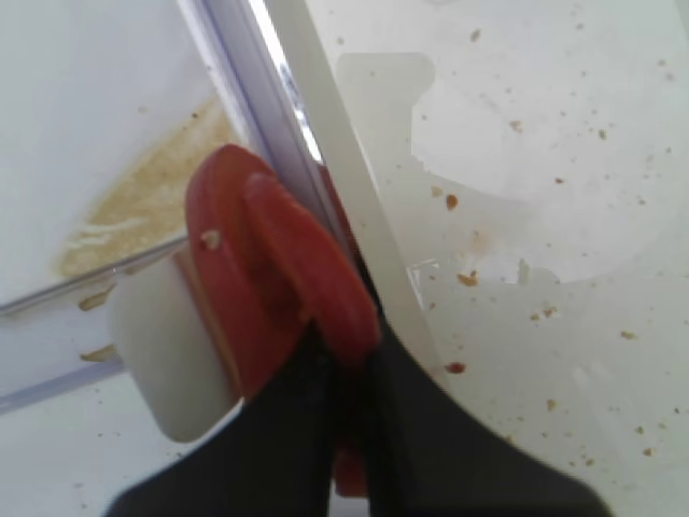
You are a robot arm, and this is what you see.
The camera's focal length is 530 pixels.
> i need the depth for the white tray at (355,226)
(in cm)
16.0
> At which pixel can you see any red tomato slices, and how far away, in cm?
(273,269), 11.3 centimeters
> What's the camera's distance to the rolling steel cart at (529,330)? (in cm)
Rolling steel cart not visible
